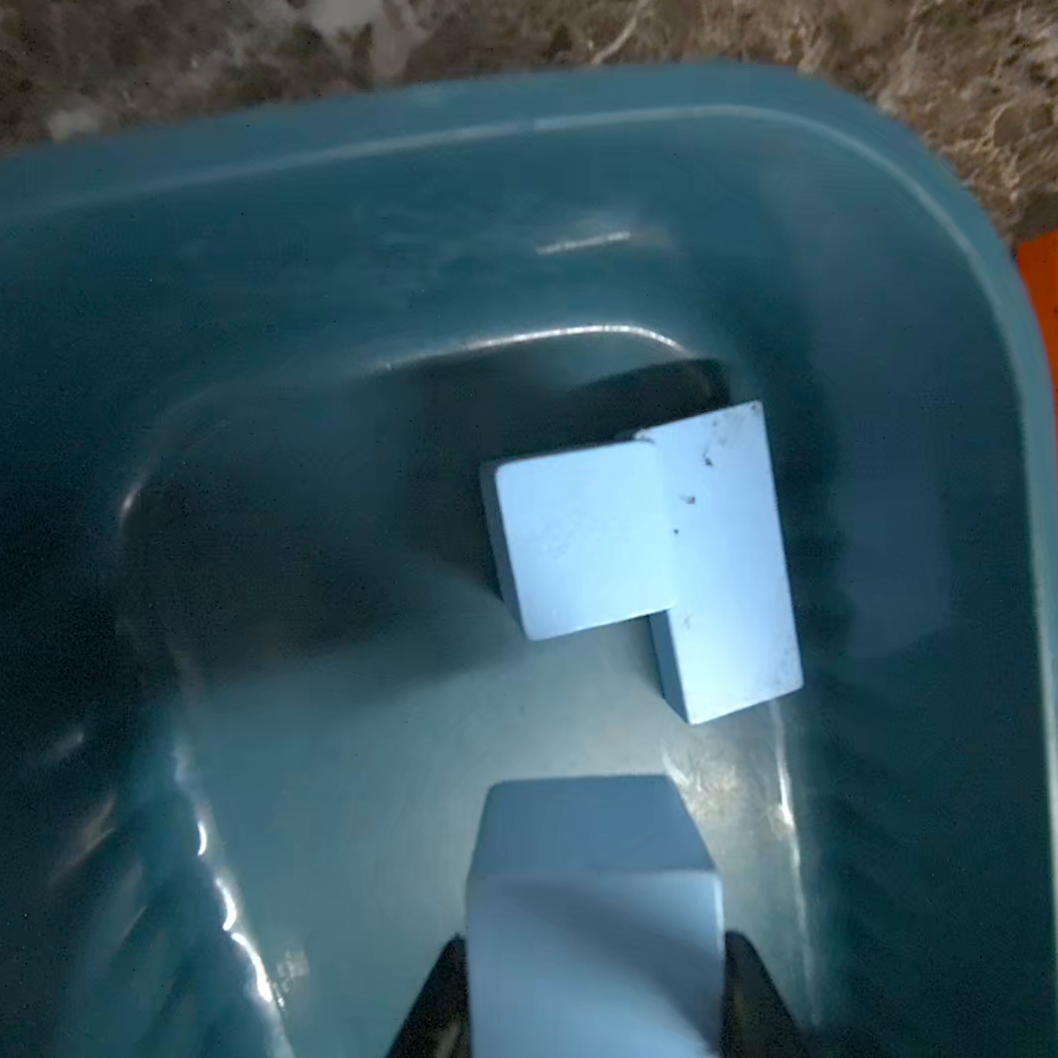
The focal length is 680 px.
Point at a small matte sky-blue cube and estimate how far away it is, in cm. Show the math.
Pixel: (594, 895)
Endpoints: (466, 959), (723, 951)
Span in the image = √((723 - 466)² + (959 - 951)²) = 257 px
Real span ≈ 3.0 cm
Depth = focal length × real span / span in the image = 680 × 3.0 / 257 = 7.9 cm
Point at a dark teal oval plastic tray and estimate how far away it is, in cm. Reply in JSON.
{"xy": [113, 682], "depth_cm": 12.8}
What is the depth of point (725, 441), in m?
0.136
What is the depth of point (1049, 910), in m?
0.115
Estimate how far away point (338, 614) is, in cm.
13.8
